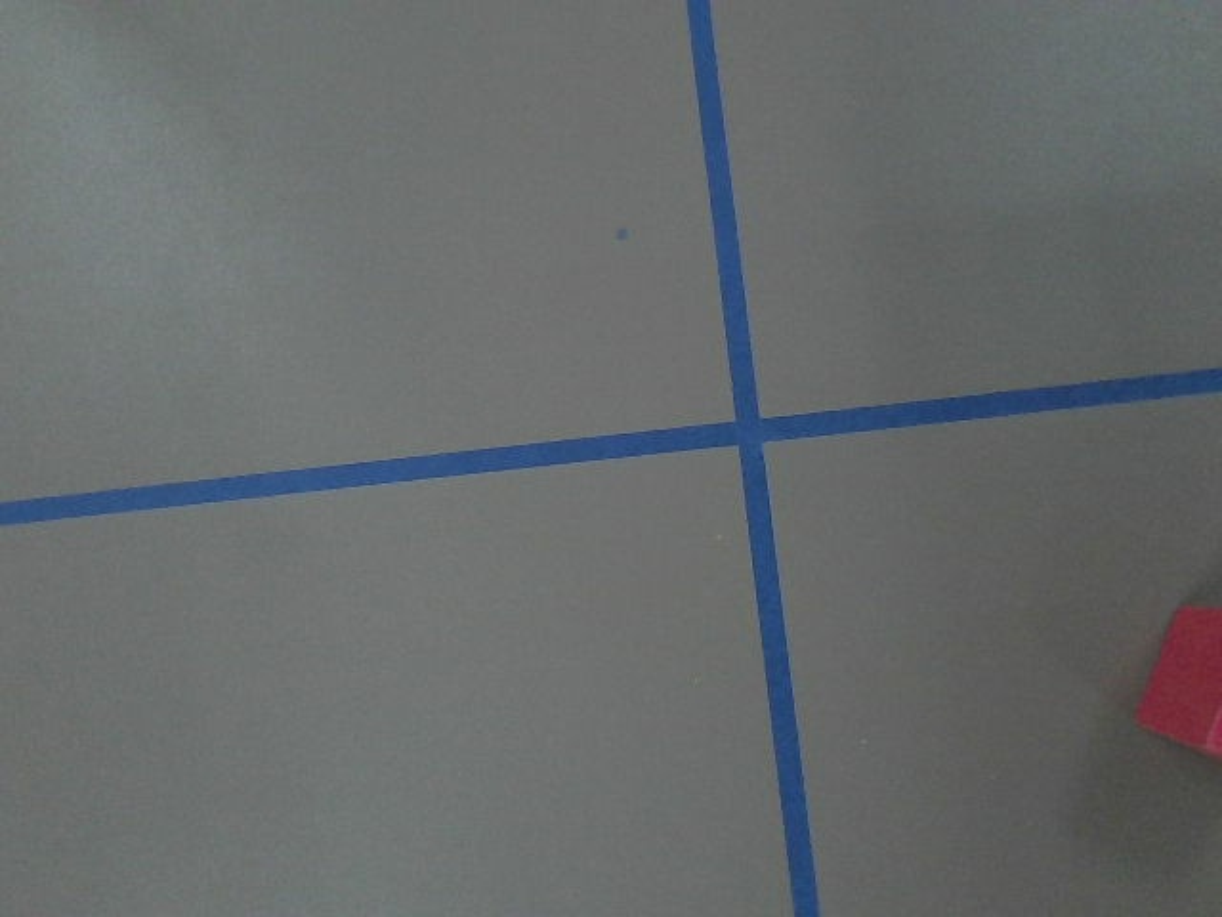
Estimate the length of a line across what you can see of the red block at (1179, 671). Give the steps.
Real size ≈ 5.5 cm
Edges: (1179, 608), (1179, 744)
Size in pixels = 744 - 608 = 136 px
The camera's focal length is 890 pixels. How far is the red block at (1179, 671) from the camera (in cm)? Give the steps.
Distance = focal length * real size / size in pixels = 890 * 5.5 / 136 = 36.0 cm
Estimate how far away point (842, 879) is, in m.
0.353
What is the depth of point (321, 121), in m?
0.393
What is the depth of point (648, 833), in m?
0.359
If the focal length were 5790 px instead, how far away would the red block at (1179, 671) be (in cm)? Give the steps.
Distance = focal length * real size / size in pixels = 5790 * 5.5 / 136 = 234.2 cm
